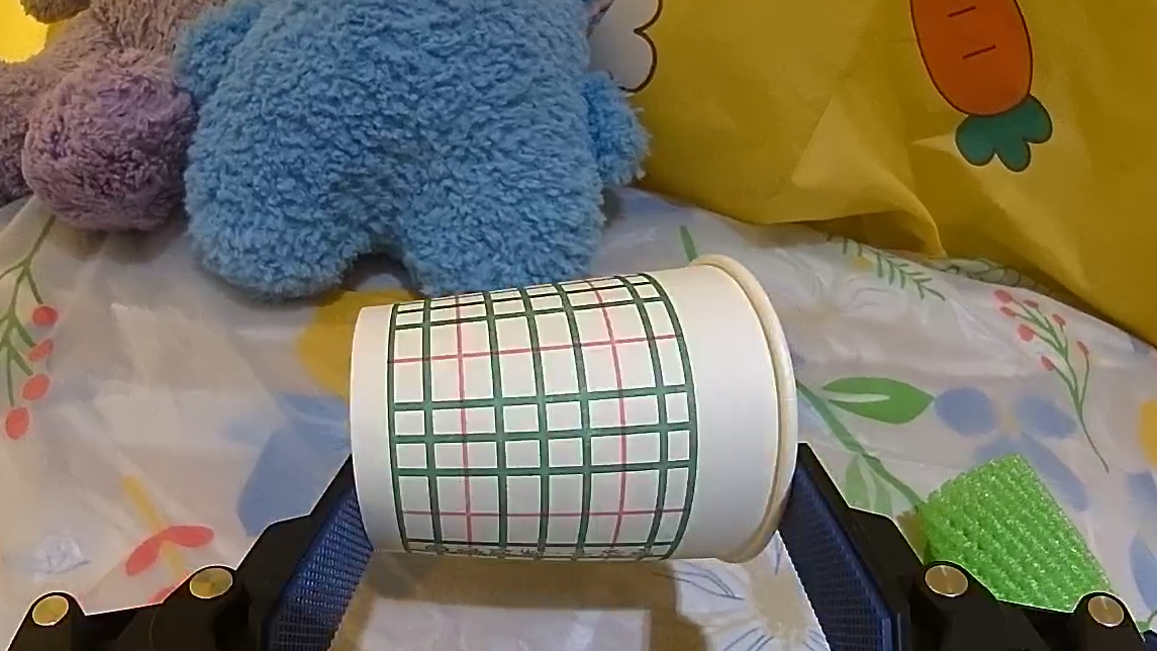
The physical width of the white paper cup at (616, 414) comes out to 53 millimeters.
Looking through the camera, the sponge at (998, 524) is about 158 millimeters away.
